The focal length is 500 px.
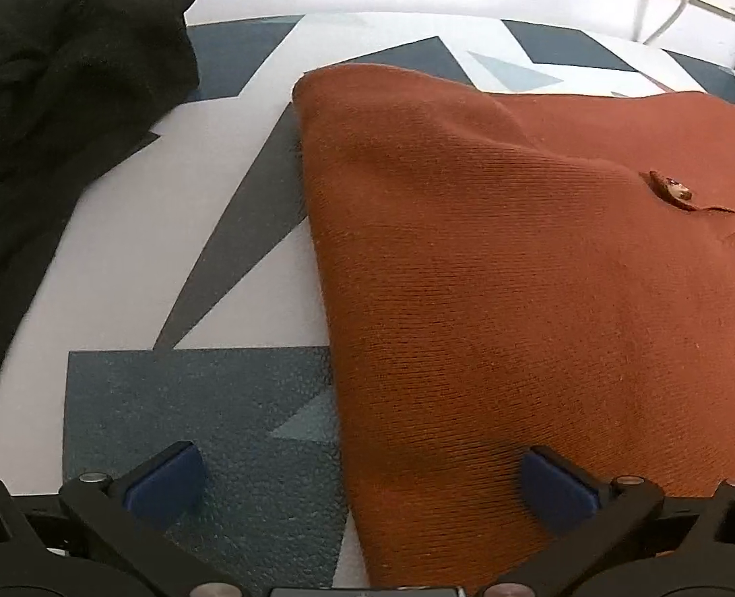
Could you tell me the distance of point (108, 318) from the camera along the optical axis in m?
0.183

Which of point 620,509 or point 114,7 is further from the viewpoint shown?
point 114,7

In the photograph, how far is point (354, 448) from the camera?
0.488 ft

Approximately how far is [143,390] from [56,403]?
0.123 feet

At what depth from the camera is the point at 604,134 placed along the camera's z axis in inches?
10.37

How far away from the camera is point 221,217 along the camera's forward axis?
217 mm

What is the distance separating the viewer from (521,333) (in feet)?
0.555

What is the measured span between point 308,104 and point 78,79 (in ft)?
0.390

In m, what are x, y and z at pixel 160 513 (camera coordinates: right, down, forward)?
(-0.050, 0.051, 0.106)

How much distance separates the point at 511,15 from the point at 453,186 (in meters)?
0.289

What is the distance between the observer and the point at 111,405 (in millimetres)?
163

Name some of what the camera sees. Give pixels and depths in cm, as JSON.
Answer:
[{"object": "rust sweater", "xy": [595, 302], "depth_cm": 18.0}]

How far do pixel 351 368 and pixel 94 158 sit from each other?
176 millimetres

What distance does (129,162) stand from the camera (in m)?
0.236

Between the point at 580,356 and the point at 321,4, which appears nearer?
the point at 580,356

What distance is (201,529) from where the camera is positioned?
14.2cm

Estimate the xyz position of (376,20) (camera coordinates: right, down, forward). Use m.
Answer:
(0.008, -0.214, 0.343)

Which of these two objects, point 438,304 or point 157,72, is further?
point 157,72
